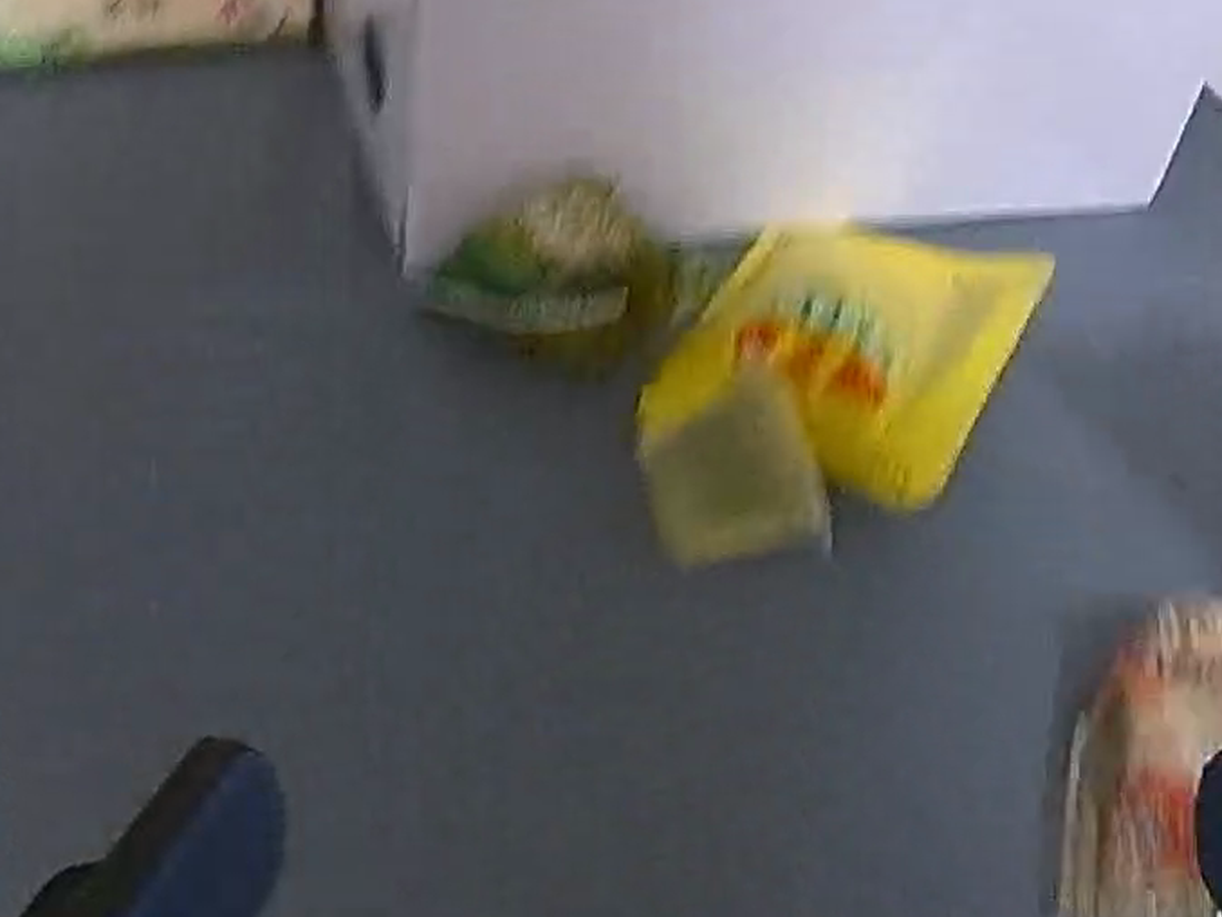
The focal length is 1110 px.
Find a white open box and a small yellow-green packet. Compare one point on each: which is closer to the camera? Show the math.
White open box: at (805, 44), depth ≈ 28.7 cm
Small yellow-green packet: at (742, 477), depth ≈ 22.7 cm
Depths: 22.7 < 28.7
Closer: small yellow-green packet
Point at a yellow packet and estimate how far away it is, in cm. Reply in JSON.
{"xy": [878, 342], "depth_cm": 25.7}
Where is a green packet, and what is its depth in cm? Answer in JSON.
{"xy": [553, 260], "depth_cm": 25.0}
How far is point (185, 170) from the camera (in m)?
0.30
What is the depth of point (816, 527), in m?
0.25
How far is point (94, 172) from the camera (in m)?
0.29
